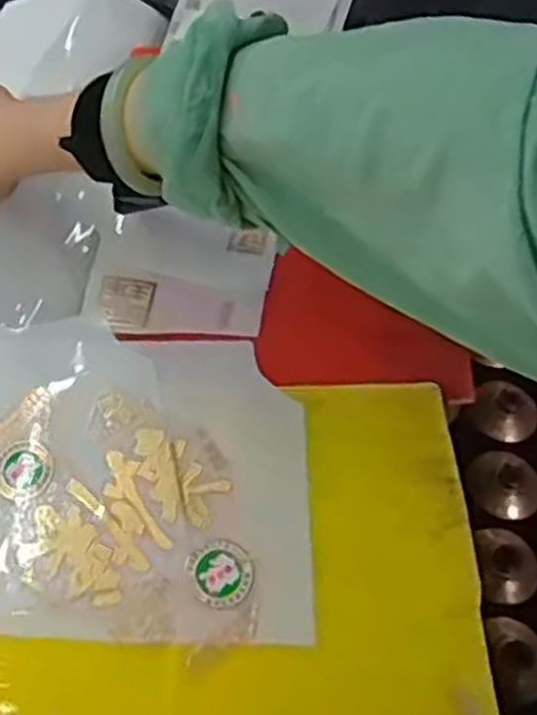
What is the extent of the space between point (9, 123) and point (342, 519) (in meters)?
0.300

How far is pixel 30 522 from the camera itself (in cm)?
41.5

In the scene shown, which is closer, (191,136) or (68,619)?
(191,136)

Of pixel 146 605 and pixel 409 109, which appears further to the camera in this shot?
pixel 146 605

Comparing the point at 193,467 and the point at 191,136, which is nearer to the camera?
the point at 191,136

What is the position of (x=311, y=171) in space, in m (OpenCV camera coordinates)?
(0.017, -0.080, 0.335)

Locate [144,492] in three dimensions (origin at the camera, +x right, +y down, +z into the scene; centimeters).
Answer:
(-6.9, 7.2, 42.7)

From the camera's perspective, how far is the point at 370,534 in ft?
1.377

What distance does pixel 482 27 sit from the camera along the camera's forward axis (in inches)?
12.40

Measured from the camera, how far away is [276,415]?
0.445m

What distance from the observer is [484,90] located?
29.5 cm

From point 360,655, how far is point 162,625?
0.312 ft

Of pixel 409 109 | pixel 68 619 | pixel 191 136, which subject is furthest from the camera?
pixel 68 619

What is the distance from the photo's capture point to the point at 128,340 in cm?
47.4

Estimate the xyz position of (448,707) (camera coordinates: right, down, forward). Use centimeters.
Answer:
(7.8, 15.6, 38.5)

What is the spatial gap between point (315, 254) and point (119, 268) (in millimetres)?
161

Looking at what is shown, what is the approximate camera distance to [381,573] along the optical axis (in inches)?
16.20

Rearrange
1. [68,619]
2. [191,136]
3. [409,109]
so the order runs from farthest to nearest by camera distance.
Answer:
[68,619], [191,136], [409,109]

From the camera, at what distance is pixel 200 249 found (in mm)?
509

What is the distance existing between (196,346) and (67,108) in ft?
0.536

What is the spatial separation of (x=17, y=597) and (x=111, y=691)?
66 mm

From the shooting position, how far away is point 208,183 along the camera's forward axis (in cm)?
37.2

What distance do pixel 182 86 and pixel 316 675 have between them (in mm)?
281
